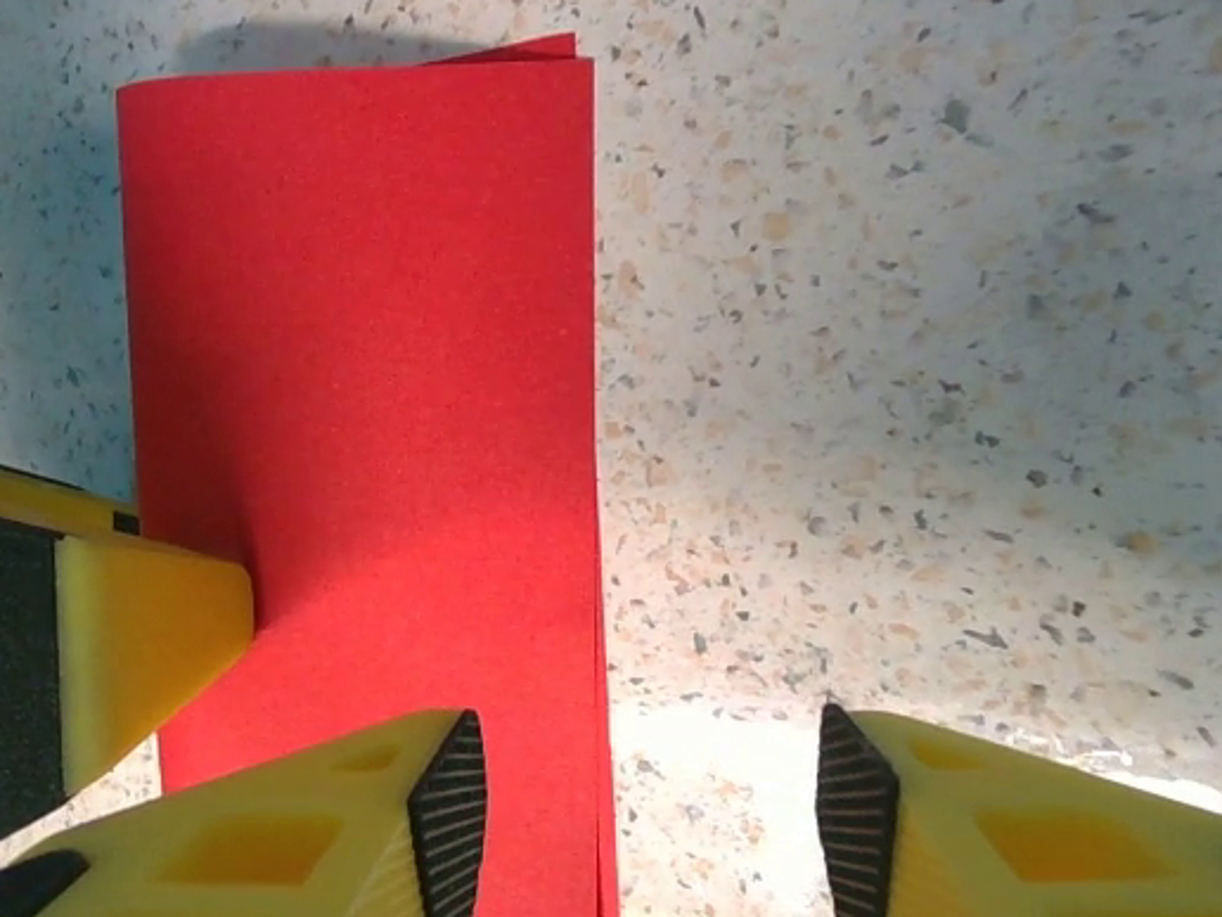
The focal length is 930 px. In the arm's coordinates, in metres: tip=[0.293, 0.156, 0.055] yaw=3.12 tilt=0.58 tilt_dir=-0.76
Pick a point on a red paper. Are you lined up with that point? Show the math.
Red paper: pixel (358, 247)
Where the gripper would land: (792, 624)
Offset right in the picture ≈ -0.073 m
Offset up in the picture ≈ 0.057 m
Picture right, in the arm's axes = (cos(yaw), sin(yaw)) = (cos(3.12), sin(3.12)) = (-1.000, 0.022)
Picture up, in the arm's axes = (-sin(yaw), cos(yaw)) = (-0.022, -1.000)
Move = offset right × picture right + offset up × picture up = -0.073 × (-1.000, 0.022) + 0.057 × (-0.022, -1.000) = (0.072, -0.059) m
Goal = tip + move = (0.293, 0.156) + (0.072, -0.059) = (0.365, 0.097) m
Length of the move = √(0.072² + (-0.059)²) = 0.093 m
Lined up (within 0.02 m)? 0.093 ≥ 0.02, so no
